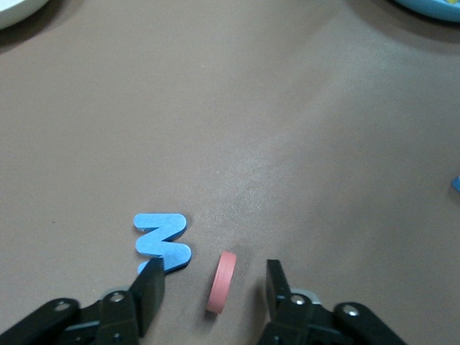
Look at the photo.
**Estimate the vertical offset, in the end effector's frame, from the end-effector axis to the blue zigzag letter at x=162, y=243.
[a] down by 2.3cm
[b] up by 2.3cm**
b

**How much distance separates the camera from the red letter at x=221, y=282?
[a] 8.9cm
[b] 13.4cm**
b

**Is the blue zigzag letter at x=162, y=243 positioned to the left or right of the gripper in this frame?
[a] left
[b] right**
a

**How far does the camera sit from the blue zigzag letter at x=162, y=243?
[a] 35.0cm
[b] 75.1cm
[c] 16.3cm**
c

